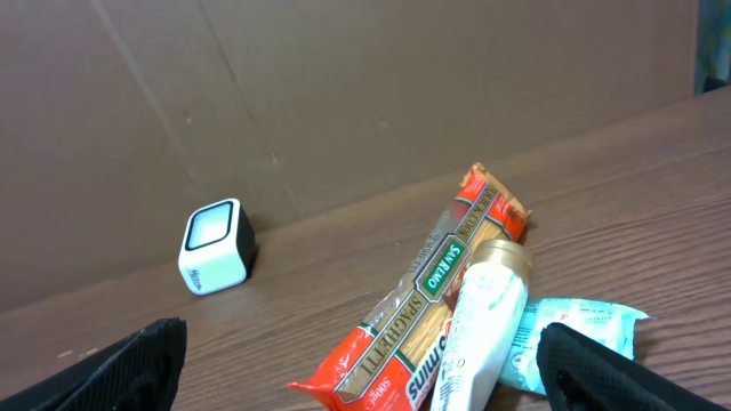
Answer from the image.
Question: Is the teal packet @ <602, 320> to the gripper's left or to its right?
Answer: right

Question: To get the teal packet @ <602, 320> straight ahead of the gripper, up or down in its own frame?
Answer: down

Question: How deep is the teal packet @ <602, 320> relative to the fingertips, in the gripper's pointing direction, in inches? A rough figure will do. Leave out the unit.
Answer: 5

